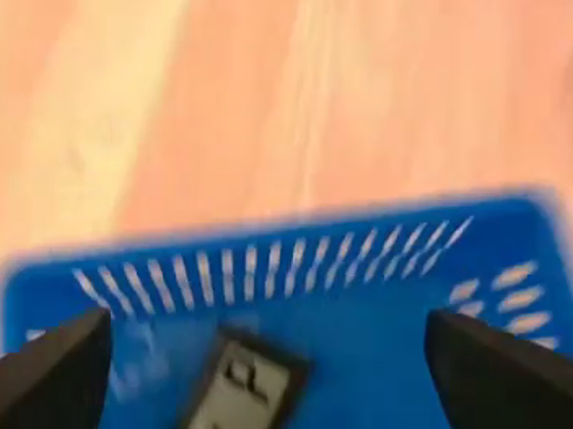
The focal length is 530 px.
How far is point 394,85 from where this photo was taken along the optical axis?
0.772ft

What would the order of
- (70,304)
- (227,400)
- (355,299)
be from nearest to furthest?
(70,304), (227,400), (355,299)

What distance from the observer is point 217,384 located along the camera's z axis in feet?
0.569

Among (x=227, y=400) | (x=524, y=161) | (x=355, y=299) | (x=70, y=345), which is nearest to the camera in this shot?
(x=70, y=345)

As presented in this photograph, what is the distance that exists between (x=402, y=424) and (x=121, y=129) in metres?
0.157

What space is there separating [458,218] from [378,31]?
0.121 m

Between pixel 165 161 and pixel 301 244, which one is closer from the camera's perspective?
pixel 301 244

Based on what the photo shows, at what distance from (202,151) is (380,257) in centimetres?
8.5

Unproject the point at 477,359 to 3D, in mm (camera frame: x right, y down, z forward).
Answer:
(32, 25, 92)

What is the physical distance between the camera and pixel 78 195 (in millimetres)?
203

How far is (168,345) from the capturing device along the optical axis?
18.7cm

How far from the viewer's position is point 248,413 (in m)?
0.172

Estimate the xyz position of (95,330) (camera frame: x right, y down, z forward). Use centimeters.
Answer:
(-3.4, 2.1, 9.0)

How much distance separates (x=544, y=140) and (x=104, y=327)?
20.2 centimetres

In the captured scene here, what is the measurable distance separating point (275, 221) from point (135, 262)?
7.7 centimetres

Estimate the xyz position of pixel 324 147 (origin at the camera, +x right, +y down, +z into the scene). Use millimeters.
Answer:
(15, -28, 222)

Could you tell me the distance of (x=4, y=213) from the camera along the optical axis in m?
0.198

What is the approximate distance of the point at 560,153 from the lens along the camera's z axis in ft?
0.760

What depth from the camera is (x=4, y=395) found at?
0.205ft

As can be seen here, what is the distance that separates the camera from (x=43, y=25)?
9.00 inches

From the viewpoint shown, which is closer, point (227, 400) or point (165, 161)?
point (227, 400)

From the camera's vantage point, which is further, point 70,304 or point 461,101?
point 461,101

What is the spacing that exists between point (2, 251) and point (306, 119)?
0.440ft
